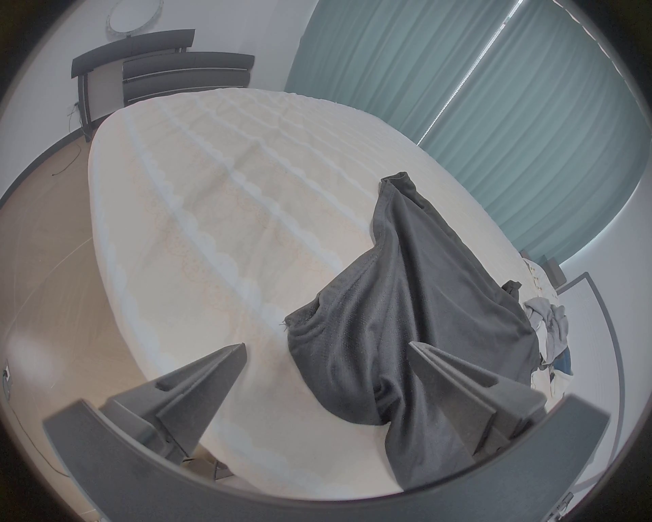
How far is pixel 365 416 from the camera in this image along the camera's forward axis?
0.097m

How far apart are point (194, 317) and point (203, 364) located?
0.160 ft

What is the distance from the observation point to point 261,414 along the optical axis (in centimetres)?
8.2

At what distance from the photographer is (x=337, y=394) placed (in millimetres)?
101

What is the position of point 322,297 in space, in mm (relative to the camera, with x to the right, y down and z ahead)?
(-2, 28, 134)

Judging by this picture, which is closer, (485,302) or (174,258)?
(174,258)

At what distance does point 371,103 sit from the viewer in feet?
3.940

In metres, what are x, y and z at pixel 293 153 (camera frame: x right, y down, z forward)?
(-0.048, -0.166, 0.245)

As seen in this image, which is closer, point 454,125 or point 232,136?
point 232,136

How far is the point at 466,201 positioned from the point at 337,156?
709mm

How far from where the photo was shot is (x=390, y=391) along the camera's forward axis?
110 mm

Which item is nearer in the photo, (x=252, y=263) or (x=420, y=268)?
(x=252, y=263)

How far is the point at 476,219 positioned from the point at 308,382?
2.656ft

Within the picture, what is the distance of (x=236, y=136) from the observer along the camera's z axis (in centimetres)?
22.0

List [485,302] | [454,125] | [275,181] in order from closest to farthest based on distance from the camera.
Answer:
[275,181], [485,302], [454,125]

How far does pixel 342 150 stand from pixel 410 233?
0.229m

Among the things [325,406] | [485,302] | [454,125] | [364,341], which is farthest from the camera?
[454,125]

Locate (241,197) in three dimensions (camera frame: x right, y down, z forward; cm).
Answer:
(-8.4, -6.4, 16.3)

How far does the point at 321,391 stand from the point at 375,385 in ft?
0.141

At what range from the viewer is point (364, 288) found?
0.153 m

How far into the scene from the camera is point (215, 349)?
0.303ft

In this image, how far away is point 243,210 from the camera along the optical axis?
0.156 meters

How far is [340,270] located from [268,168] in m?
0.159
